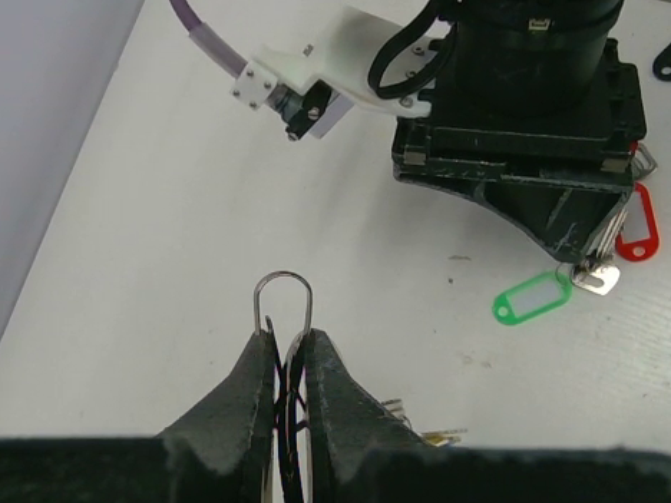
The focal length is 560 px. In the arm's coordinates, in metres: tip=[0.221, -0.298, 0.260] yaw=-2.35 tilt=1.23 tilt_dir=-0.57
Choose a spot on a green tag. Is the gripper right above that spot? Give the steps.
Green tag: pixel (544, 294)
Spot straight below the gripper: (501, 401)
Gap right in the picture: about 0.032 m
Gap up in the picture: about 0.063 m
Picture right, in the arm's axes = (cos(yaw), sin(yaw)) = (cos(-2.35), sin(-2.35)) = (-0.703, -0.711)
Picture up, in the arm's axes = (-sin(yaw), cos(yaw)) = (0.711, -0.703)
Move = gap right * picture right + gap up * picture up = 0.032 * (-0.703, -0.711) + 0.063 * (0.711, -0.703) = (0.022, -0.067) m
New position = tip + move = (0.221, -0.298) + (0.022, -0.067) = (0.243, -0.365) m
Distance to move = sqrt(0.022^2 + (-0.067)^2) = 0.071 m
Lined up (within 0.02 m)? 0.071 >= 0.02, so no
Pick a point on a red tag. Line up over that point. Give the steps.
Red tag: pixel (633, 248)
Spot straight below the gripper: (501, 401)
Gap right in the picture: about 0.083 m
Gap up in the picture: about 0.084 m
Picture right, in the arm's axes = (cos(yaw), sin(yaw)) = (cos(-2.35), sin(-2.35)) = (-0.703, -0.711)
Picture up, in the arm's axes = (-sin(yaw), cos(yaw)) = (0.711, -0.703)
Move = gap right * picture right + gap up * picture up = 0.083 * (-0.703, -0.711) + 0.084 * (0.711, -0.703) = (0.001, -0.118) m
New position = tip + move = (0.221, -0.298) + (0.001, -0.118) = (0.222, -0.416) m
Distance to move = sqrt(0.001^2 + (-0.118)^2) = 0.118 m
Lined up to begin with (within 0.02 m)? 0.118 >= 0.02, so no
